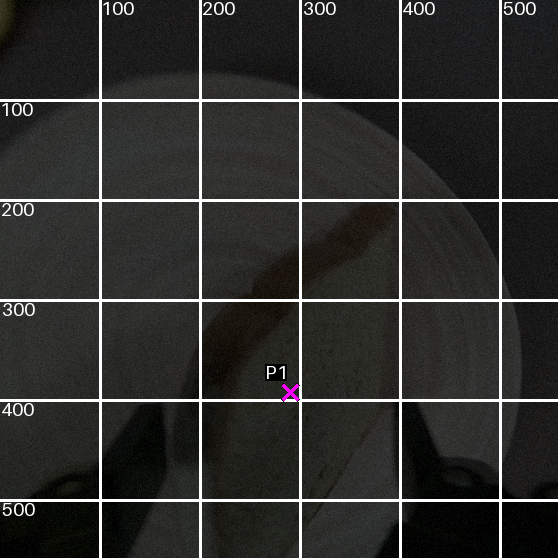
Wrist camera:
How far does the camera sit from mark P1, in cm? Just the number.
15.8
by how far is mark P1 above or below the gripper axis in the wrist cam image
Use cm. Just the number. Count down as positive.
-1.2
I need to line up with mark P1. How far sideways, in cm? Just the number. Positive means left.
-0.4
